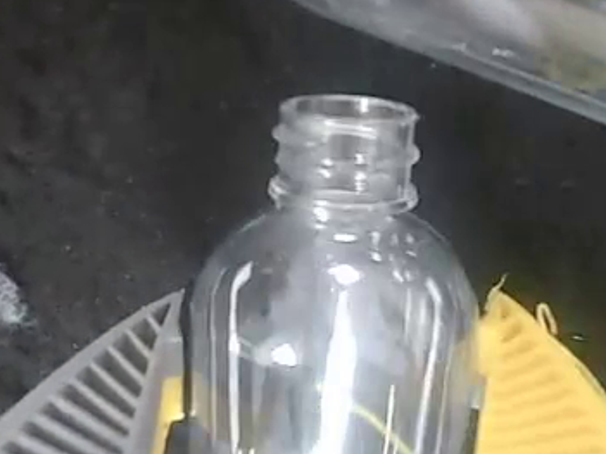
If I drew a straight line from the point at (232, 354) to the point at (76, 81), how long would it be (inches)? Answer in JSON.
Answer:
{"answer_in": 2.0}
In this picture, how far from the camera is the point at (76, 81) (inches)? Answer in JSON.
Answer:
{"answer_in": 5.0}
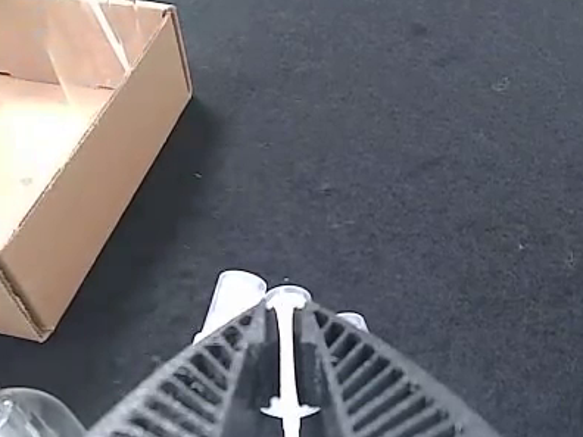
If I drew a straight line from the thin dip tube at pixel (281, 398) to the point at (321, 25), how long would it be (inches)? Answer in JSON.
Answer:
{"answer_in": 11.4}
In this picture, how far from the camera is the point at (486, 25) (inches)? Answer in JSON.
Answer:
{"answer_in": 14.3}
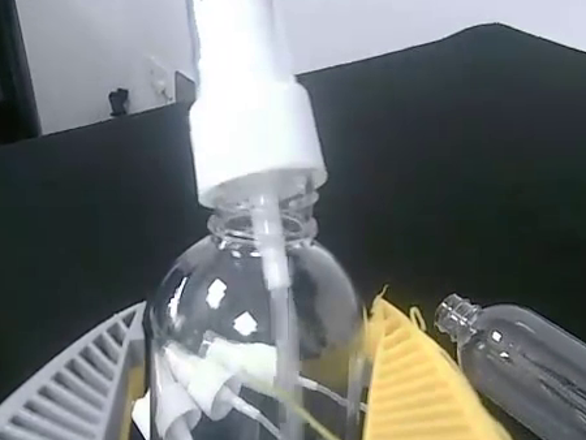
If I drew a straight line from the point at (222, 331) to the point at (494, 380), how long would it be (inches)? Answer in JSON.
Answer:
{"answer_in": 7.7}
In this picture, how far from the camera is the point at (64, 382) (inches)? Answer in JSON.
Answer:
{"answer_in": 3.9}
